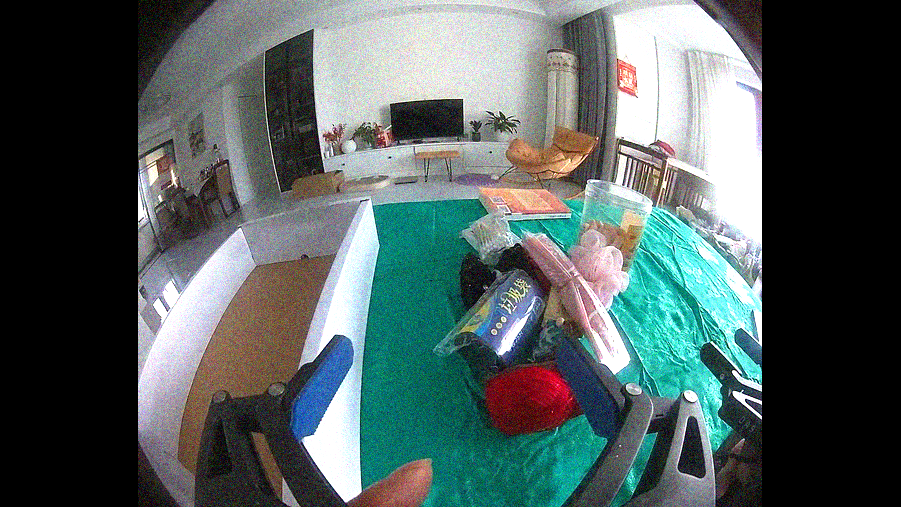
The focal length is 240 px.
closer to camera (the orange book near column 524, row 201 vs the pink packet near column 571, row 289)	The pink packet
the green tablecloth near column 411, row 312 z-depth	30.5cm
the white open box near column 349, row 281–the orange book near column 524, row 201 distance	45.1cm
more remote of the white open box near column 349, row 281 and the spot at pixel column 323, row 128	The spot at pixel column 323, row 128
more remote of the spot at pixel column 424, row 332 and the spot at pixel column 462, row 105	The spot at pixel column 462, row 105
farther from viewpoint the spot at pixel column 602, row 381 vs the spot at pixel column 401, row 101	The spot at pixel column 401, row 101
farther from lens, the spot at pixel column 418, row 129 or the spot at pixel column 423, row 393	The spot at pixel column 418, row 129
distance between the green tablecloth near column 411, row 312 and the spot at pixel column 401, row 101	280.3cm
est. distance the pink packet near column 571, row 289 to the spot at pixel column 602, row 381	18.4cm
